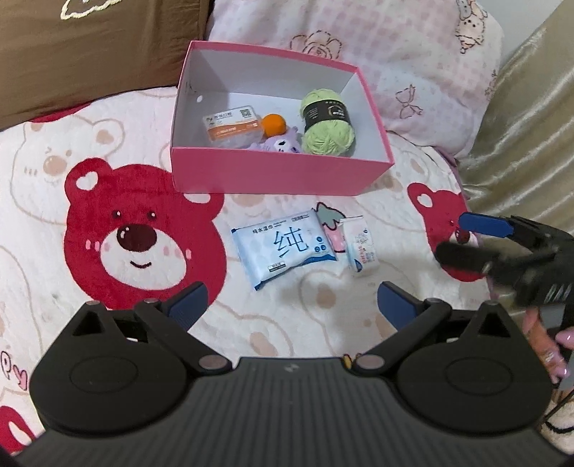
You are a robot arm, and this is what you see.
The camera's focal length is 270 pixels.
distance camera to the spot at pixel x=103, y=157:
31.7 cm.
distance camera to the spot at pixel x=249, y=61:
36.8 cm.
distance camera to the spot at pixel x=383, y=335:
35.2 cm.
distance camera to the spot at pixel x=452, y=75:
41.9 cm.
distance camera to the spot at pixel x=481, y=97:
45.4 cm.
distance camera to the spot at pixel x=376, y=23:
35.9 cm.
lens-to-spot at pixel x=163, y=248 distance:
30.7 cm.
